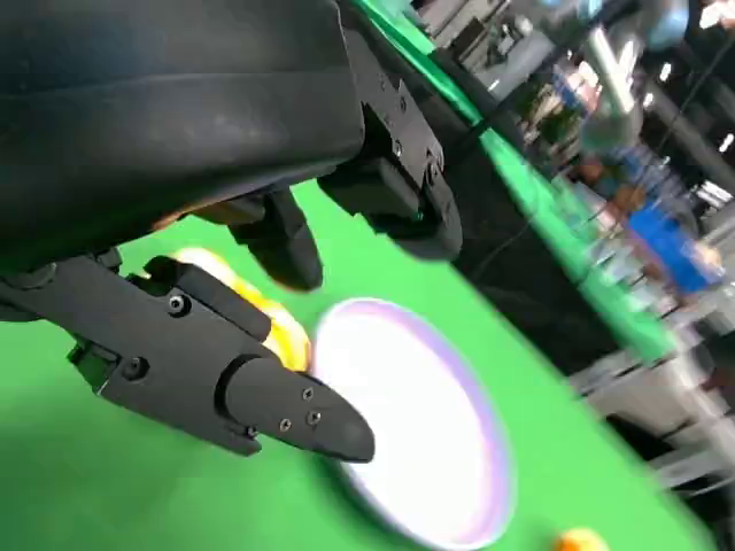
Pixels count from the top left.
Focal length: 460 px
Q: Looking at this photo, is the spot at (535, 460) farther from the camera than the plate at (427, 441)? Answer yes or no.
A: yes
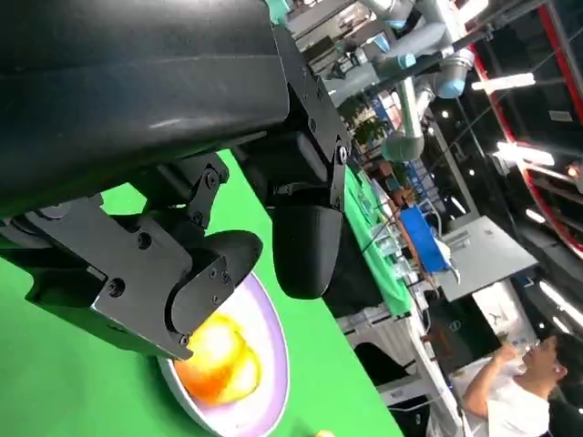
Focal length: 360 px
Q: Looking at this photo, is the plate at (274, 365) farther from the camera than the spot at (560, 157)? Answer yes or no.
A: no
